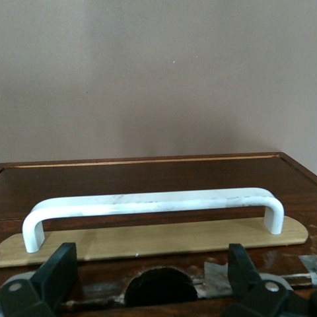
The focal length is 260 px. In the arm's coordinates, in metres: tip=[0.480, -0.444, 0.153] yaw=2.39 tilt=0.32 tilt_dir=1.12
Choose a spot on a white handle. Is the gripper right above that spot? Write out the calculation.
White handle: at (155, 204)
Spot straight below the gripper: (153, 258)
Offset right in the picture ~ 0.003 m
Offset up in the picture ~ 0.037 m
Picture right, in the arm's axes = (cos(yaw), sin(yaw)) = (cos(2.39), sin(2.39)) = (-0.731, 0.683)
Picture up, in the arm's axes = (-sin(yaw), cos(yaw)) = (-0.683, -0.731)
Move = offset right * picture right + offset up * picture up = 0.003 * (-0.731, 0.683) + 0.037 * (-0.683, -0.731) = (-0.027, -0.025) m
Target = tip + move = (0.480, -0.444) + (-0.027, -0.025) = (0.453, -0.469) m
Length of the move = sqrt((-0.027)**2 + (-0.025)**2) = 0.037 m
Lined up (within 0.02 m)? 0.037 >= 0.02, so no
